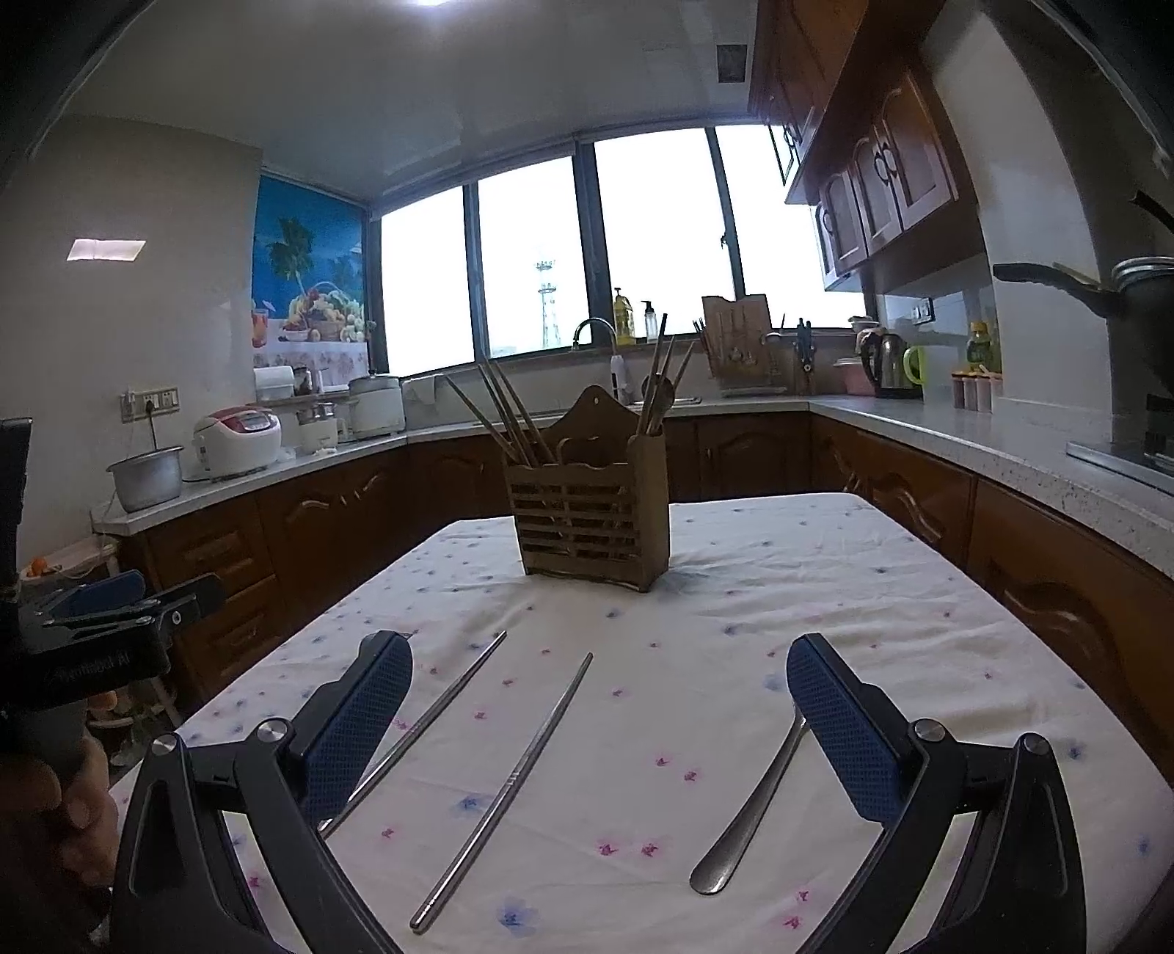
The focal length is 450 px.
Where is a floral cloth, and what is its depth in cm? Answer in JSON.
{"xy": [679, 717], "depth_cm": 21.3}
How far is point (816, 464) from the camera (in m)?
1.101
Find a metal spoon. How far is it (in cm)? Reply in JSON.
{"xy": [715, 869], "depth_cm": 12.1}
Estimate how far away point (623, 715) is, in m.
0.221
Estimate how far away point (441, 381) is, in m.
1.904
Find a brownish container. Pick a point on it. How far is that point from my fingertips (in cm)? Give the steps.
Where the fingertips would meet: at (597, 627), depth: about 12.9 cm
Brownish container: at (588, 514), depth: about 37.4 cm
Forward = object depth - fingertip depth = 37.4 - 12.9 = 24.5 cm
Right of the fingertips: about -0.5 cm
Down from the fingertips: about -2.7 cm
Total distance = sqrt(forward^2 + right^2 + down^2) = sqrt(24.5^2 + (-0.5)^2 + (-2.7)^2) = 24.7 cm
